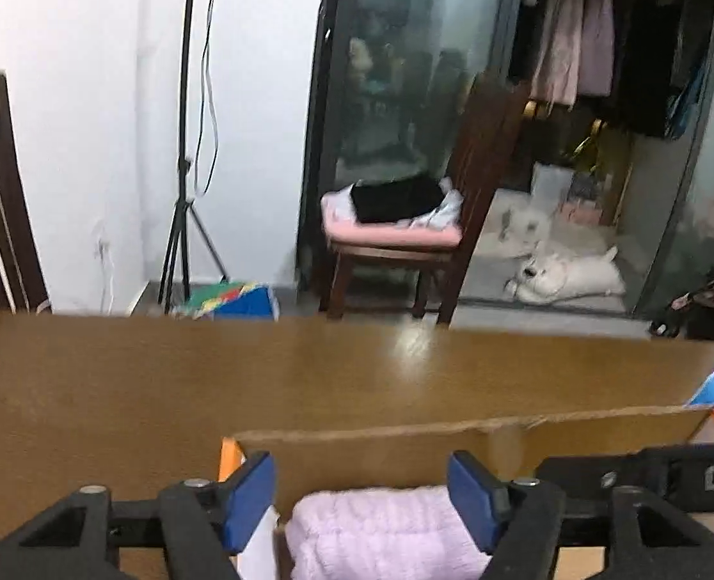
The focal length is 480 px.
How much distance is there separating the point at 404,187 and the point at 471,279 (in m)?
0.944

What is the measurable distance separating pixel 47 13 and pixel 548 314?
2.161m

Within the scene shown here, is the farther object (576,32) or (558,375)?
(576,32)

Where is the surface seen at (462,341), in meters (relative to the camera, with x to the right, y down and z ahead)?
(0.094, 0.045, 0.418)

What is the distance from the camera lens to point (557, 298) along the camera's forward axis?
211.6 cm

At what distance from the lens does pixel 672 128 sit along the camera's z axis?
2.590 meters

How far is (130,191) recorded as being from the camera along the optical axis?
147.6cm

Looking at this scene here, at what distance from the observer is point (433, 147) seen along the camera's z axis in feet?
5.915

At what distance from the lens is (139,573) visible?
0.194 metres

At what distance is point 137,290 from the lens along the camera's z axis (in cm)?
161.4

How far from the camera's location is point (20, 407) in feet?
0.916

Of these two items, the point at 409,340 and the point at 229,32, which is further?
the point at 229,32

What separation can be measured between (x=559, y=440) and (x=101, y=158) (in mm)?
1380

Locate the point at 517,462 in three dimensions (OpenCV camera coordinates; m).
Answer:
(0.092, 0.096, 0.249)

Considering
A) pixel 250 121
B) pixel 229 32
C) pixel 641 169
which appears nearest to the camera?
pixel 229 32

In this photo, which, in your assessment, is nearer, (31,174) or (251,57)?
(31,174)

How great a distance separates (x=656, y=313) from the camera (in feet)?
7.146

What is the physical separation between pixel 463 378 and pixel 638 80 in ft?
10.273

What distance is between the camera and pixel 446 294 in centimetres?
145.8

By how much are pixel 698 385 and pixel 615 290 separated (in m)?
2.124

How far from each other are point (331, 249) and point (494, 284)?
115.8 cm

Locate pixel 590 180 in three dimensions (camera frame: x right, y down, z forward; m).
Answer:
(1.744, -0.870, 3.251)

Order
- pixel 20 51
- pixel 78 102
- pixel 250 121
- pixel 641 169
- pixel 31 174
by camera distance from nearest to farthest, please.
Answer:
pixel 20 51 < pixel 31 174 < pixel 78 102 < pixel 250 121 < pixel 641 169
